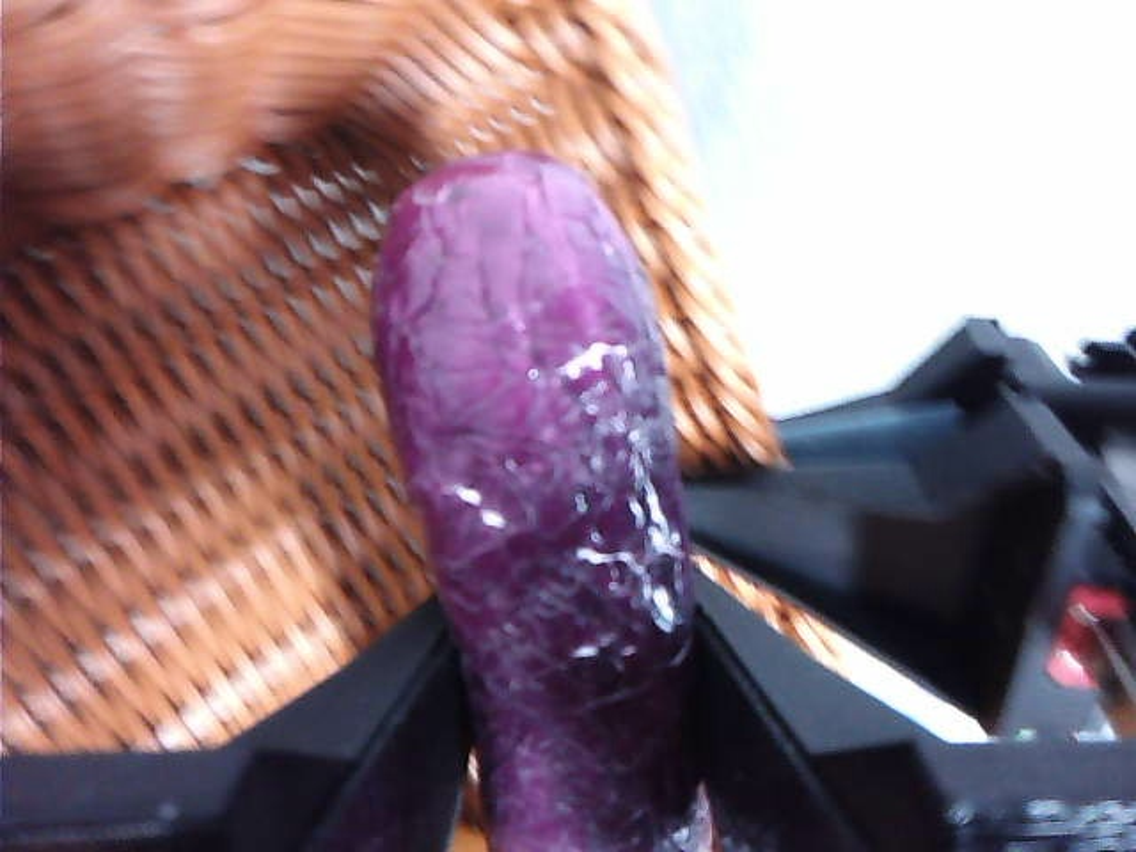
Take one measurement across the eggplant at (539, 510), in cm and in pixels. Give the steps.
Physical size ≈ 3.0 cm
Edges: (424, 529), (680, 489)
Size in pixels = √((680 - 424)² + (529 - 489)²) = 259 px
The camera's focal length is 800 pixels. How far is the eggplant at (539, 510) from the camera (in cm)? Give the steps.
Depth = focal length × physical size / size in pixels = 800 × 3.0 / 259 = 9.3 cm
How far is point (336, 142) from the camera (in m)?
0.20
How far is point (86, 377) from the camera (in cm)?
17.7
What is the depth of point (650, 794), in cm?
10.0
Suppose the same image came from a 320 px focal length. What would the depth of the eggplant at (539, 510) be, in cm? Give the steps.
Depth = focal length × physical size / size in pixels = 320 × 3.0 / 259 = 3.7 cm
